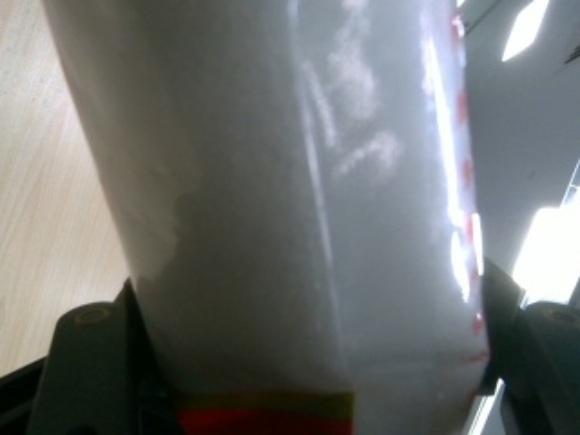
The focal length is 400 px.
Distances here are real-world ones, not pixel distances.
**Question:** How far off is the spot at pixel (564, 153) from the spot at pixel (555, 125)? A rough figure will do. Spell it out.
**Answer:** two hundred two millimetres

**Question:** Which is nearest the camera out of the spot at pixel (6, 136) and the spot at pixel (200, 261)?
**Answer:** the spot at pixel (200, 261)

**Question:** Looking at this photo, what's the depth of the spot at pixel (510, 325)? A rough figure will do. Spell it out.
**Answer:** seventy-five millimetres

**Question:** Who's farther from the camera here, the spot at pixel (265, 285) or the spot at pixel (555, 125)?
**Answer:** the spot at pixel (555, 125)

